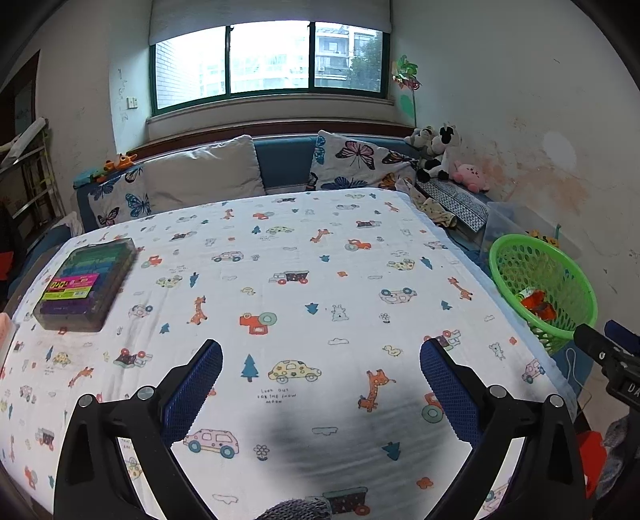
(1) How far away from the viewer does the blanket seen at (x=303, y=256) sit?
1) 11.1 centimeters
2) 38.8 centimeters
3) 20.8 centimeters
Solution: 2
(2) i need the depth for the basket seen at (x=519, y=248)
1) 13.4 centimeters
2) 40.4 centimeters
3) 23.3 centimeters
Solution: 2
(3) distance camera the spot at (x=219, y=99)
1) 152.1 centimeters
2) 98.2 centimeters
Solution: 1
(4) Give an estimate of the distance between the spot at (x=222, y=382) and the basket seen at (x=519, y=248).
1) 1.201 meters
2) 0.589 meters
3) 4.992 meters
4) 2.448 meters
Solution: 2
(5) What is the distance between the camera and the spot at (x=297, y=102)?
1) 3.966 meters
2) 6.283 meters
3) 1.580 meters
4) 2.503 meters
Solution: 3
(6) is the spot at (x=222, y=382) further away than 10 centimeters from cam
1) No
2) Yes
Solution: 2
